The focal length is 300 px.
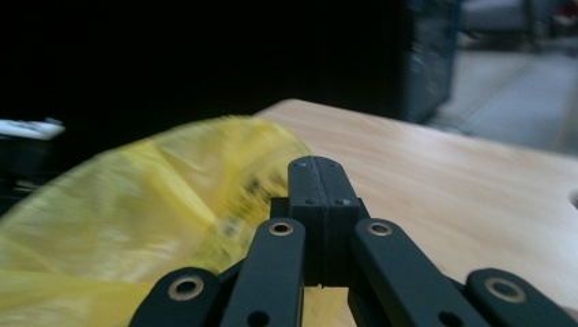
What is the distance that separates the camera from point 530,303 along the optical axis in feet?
0.17

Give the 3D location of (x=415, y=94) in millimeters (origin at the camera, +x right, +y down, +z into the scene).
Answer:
(662, -357, 1541)

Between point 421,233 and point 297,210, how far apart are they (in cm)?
26.5

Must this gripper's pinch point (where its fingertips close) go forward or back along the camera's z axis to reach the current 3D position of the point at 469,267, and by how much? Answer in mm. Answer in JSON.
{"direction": "forward", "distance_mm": 148}

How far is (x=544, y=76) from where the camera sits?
205.2cm

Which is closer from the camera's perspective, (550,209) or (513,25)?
(550,209)

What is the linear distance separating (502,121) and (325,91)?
3.453 feet

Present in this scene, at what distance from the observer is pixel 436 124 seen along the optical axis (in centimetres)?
175.6

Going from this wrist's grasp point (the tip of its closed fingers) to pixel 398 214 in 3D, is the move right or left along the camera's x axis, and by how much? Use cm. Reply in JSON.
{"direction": "right", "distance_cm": 11.4}

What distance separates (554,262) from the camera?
25.1 centimetres

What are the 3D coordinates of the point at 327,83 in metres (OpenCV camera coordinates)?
(0.194, -0.389, 1.450)

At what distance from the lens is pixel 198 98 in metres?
1.01

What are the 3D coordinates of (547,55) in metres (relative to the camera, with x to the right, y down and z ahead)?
(2.099, -0.876, 2.385)

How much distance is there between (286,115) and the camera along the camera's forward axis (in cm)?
62.7

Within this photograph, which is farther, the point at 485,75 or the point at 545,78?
the point at 485,75

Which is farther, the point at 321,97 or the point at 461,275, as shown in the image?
the point at 321,97

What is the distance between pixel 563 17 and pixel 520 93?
64.26 inches

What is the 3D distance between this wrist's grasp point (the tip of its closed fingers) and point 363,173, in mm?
307

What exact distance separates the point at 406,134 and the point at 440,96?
152.0 cm

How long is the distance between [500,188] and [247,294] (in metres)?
0.38

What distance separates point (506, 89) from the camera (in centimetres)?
199.1

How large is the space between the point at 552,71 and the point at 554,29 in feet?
3.42

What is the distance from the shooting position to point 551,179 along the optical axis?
33.5cm

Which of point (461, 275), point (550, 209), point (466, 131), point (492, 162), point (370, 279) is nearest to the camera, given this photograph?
point (370, 279)

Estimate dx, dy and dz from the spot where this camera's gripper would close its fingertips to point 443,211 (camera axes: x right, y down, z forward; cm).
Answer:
(16.0, 4.6, 20.8)

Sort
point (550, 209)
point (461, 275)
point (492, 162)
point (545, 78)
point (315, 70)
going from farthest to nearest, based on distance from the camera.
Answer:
point (545, 78), point (315, 70), point (492, 162), point (550, 209), point (461, 275)

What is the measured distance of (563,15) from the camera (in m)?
2.75
